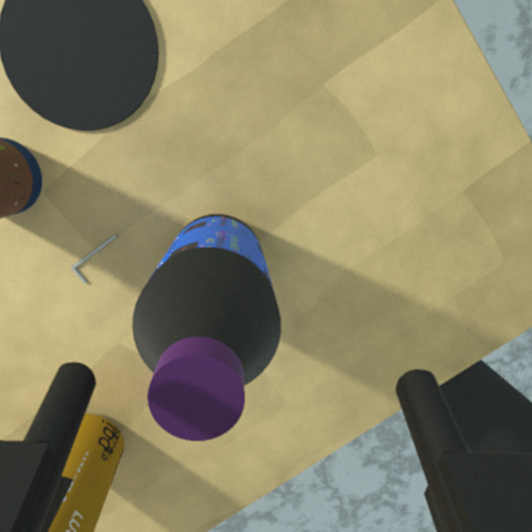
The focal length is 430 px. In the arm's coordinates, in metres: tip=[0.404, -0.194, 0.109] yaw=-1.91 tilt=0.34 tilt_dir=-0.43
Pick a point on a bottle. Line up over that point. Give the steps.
Bottle: at (206, 311)
Where the gripper would land: (241, 316)
Offset right in the picture ~ -0.012 m
Offset up in the picture ~ 0.004 m
Picture right, in the arm's axes = (cos(yaw), sin(yaw)) = (cos(-1.91), sin(-1.91)) = (-0.333, -0.943)
Picture up, in the arm's axes = (-sin(yaw), cos(yaw)) = (0.943, -0.333)
Move = offset right * picture right + offset up * picture up = -0.012 * (-0.333, -0.943) + 0.004 * (0.943, -0.333) = (0.008, 0.010) m
Target = tip + move = (0.404, -0.194) + (0.008, 0.010) = (0.412, -0.184) m
Distance to move = sqrt(0.008**2 + 0.010**2) = 0.013 m
Lined up already (within 0.02 m)? 0.013 < 0.02, so yes
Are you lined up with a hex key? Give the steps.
Hex key: at (90, 255)
Where the gripper would land: (241, 316)
Offset right in the picture ~ -0.103 m
Offset up in the picture ~ -0.012 m (measured in the arm's xy plane; from this camera angle, the point appears above the landing spot)
Picture right, in the arm's axes = (cos(yaw), sin(yaw)) = (cos(-1.91), sin(-1.91)) = (-0.333, -0.943)
Picture up, in the arm's axes = (-sin(yaw), cos(yaw)) = (0.943, -0.333)
Move = offset right * picture right + offset up * picture up = -0.103 * (-0.333, -0.943) + (-0.012) * (0.943, -0.333) = (0.023, 0.101) m
Target = tip + move = (0.404, -0.194) + (0.023, 0.101) = (0.427, -0.093) m
Distance to move = sqrt(0.023**2 + 0.101**2) = 0.104 m
Lined up (within 0.02 m)? 0.104 >= 0.02, so no
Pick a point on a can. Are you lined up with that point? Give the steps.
Can: at (88, 474)
Where the gripper would land: (241, 316)
Offset right in the picture ~ -0.096 m
Offset up in the picture ~ -0.144 m
Picture right, in the arm's axes = (cos(yaw), sin(yaw)) = (cos(-1.91), sin(-1.91)) = (-0.333, -0.943)
Picture up, in the arm's axes = (-sin(yaw), cos(yaw)) = (0.943, -0.333)
Move = offset right * picture right + offset up * picture up = -0.096 * (-0.333, -0.943) + (-0.144) * (0.943, -0.333) = (-0.104, 0.138) m
Target = tip + move = (0.404, -0.194) + (-0.104, 0.138) = (0.300, -0.056) m
Distance to move = sqrt((-0.104)**2 + 0.138**2) = 0.173 m
Lined up (within 0.02 m)? 0.173 >= 0.02, so no
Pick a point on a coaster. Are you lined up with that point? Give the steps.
Coaster: at (79, 58)
Where the gripper would land: (241, 316)
Offset right in the picture ~ -0.100 m
Offset up in the picture ~ 0.114 m
Picture right, in the arm's axes = (cos(yaw), sin(yaw)) = (cos(-1.91), sin(-1.91)) = (-0.333, -0.943)
Picture up, in the arm's axes = (-sin(yaw), cos(yaw)) = (0.943, -0.333)
Move = offset right * picture right + offset up * picture up = -0.100 * (-0.333, -0.943) + 0.114 * (0.943, -0.333) = (0.141, 0.056) m
Target = tip + move = (0.404, -0.194) + (0.141, 0.056) = (0.545, -0.138) m
Distance to move = sqrt(0.141**2 + 0.056**2) = 0.152 m
Lined up (within 0.02 m)? 0.152 >= 0.02, so no
